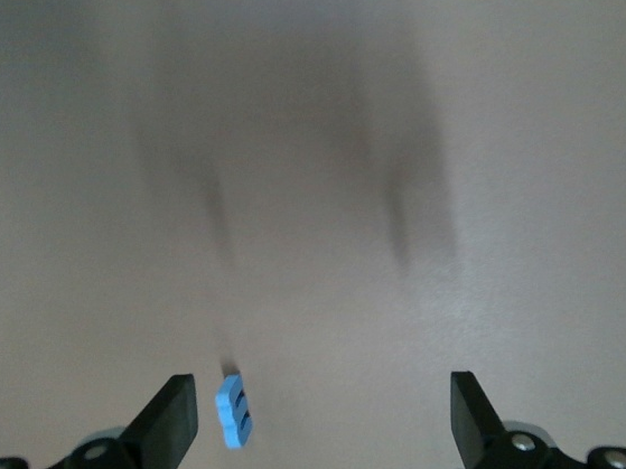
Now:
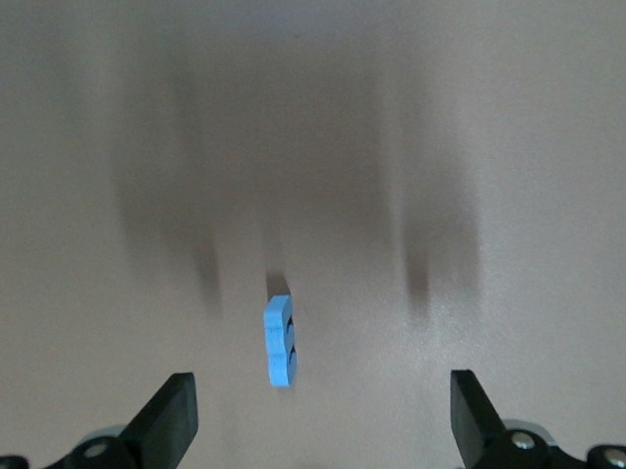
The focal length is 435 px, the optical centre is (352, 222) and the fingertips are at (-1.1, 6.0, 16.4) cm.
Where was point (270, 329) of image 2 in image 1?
[221, 408]
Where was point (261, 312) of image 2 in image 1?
[215, 393]
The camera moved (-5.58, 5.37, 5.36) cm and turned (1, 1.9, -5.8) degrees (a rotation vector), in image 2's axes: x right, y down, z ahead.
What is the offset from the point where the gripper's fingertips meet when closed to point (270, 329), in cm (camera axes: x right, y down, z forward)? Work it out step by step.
Same point in image 1: (221, 408)
Lens distortion: small
Without the rotation = (221, 408) rotated by (-1, -1.9, 5.8) degrees = (185, 404)
Parallax in x = 185 - 270 = -85 px
Pixels from centre = 185 - 352 = -167 px
Depth = (focal length · move right - pixels from centre · move ahead) / parallax = (435 · (-5.58) - (-167) · 5.36) / (-85) = (-2427.3 - (-895.12)) / (-85) = -1532.18 / (-85) = 18.0 cm
Right of the camera = (x - centre x) · depth / focal length = (270 - 352) · 18.0 / 435 = -3.4 cm
Down from the camera = (y - centre y) · depth / focal length = (329 - 222) · 18.0 / 435 = 4.4 cm
Offset = (right, down, depth) - fingertips = (-3.4, 4.4, 18.0) - (-1.1, 6.0, 16.4) = (-2.3, -1.6, 1.6) cm
Between the fingers? no
